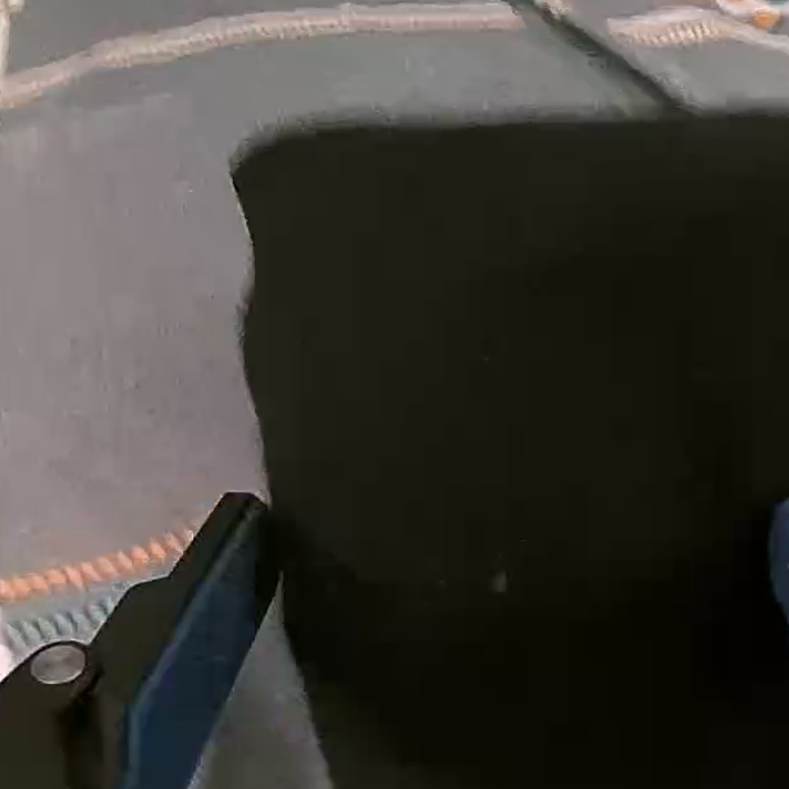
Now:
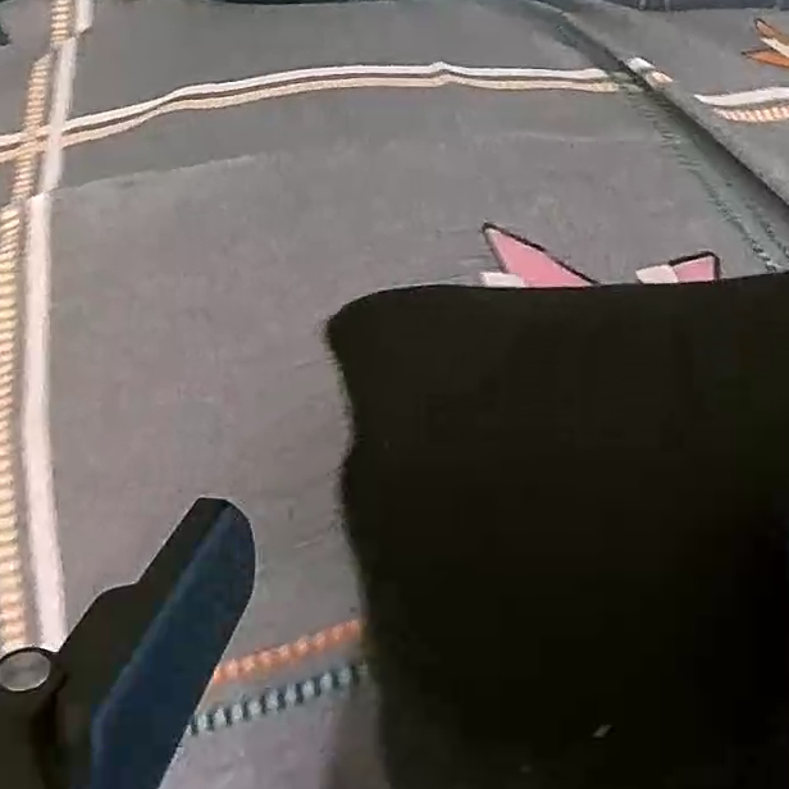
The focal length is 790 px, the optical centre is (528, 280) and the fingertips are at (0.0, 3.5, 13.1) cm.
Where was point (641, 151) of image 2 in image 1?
[551, 76]
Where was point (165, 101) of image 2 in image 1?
[91, 56]
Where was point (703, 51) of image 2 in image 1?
out of view
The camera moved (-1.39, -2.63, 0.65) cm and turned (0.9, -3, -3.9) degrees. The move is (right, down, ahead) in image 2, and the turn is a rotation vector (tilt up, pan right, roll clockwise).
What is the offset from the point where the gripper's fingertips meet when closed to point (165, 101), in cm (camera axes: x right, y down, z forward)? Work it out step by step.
In image 1: (91, 56)
Lens distortion: too large to triangulate
Depth: about 27.3 cm
Right of the camera: about -13.8 cm
Down from the camera: about -6.8 cm
From the fingertips = (right, down, depth) - fingertips = (-13.8, -6.8, 27.3) - (0.0, 3.5, 13.1) = (-13.8, -10.3, 14.2) cm
Is that point where the fingertips would close? no
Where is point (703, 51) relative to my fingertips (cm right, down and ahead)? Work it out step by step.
In image 1: out of view, so can't triangulate
Depth: about 34.4 cm
Right of the camera: about 8.0 cm
Down from the camera: about -10.5 cm
From the fingertips = (right, down, depth) - fingertips = (8.0, -10.5, 34.4) - (0.0, 3.5, 13.1) = (8.0, -14.0, 21.3) cm
Is that point where the fingertips would close? no
